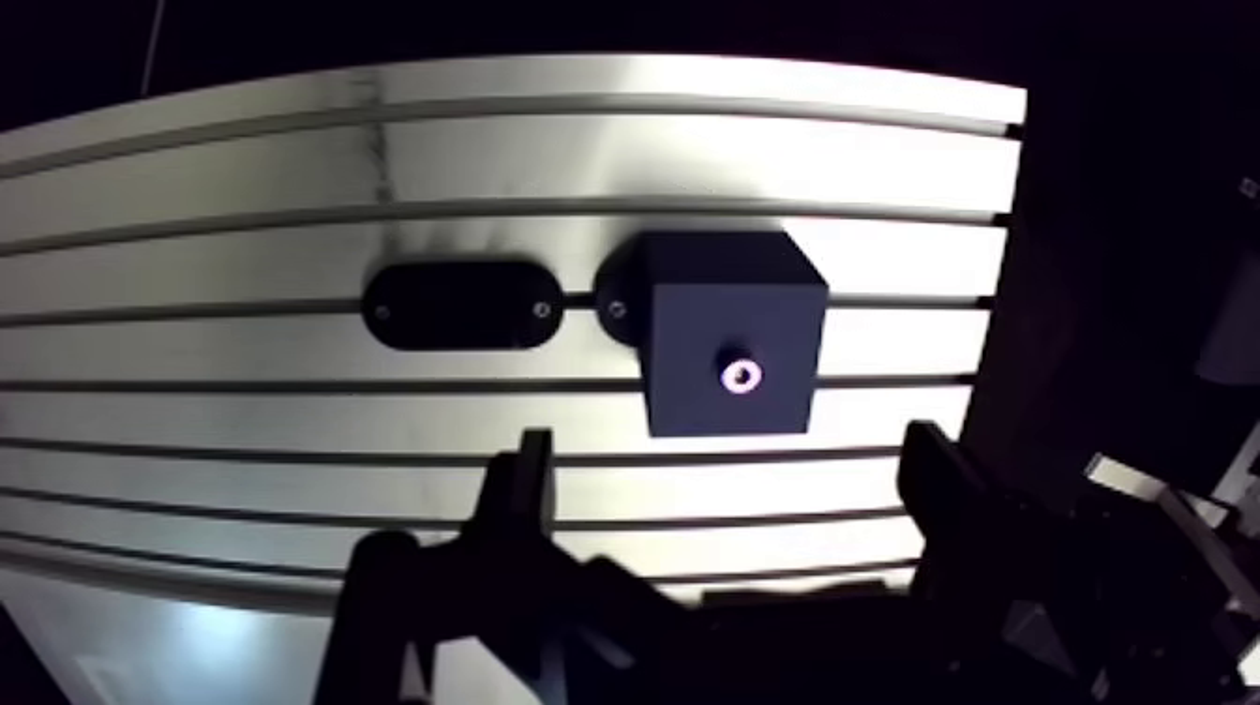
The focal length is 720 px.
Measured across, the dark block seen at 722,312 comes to 0.07 metres.
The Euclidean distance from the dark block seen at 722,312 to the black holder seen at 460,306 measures 0.13 metres.
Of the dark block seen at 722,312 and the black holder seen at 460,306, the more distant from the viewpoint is the black holder.
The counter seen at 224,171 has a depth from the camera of 0.33 metres.
